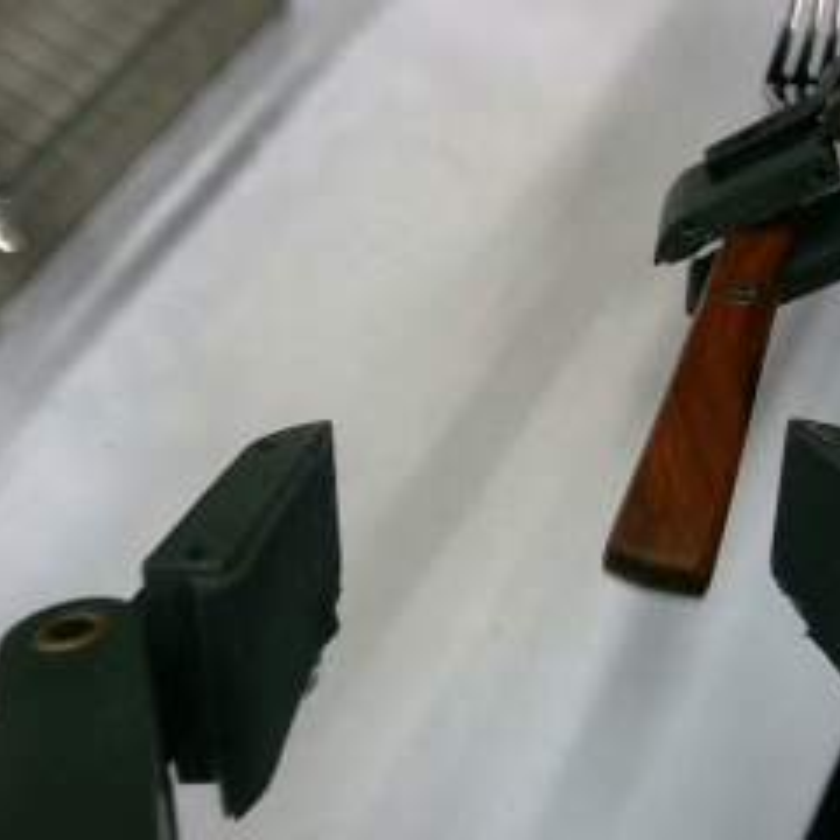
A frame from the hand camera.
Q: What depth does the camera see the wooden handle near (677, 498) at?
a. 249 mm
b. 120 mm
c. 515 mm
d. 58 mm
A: b
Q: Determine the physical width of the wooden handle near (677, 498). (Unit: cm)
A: 1.4 cm
